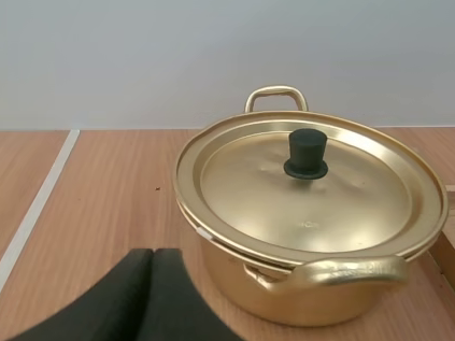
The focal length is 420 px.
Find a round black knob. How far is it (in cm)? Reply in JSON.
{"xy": [306, 165], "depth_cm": 25.9}
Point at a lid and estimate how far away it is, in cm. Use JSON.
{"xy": [286, 188], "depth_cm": 25.5}
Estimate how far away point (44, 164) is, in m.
0.42
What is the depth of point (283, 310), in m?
0.24
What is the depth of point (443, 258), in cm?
29.2
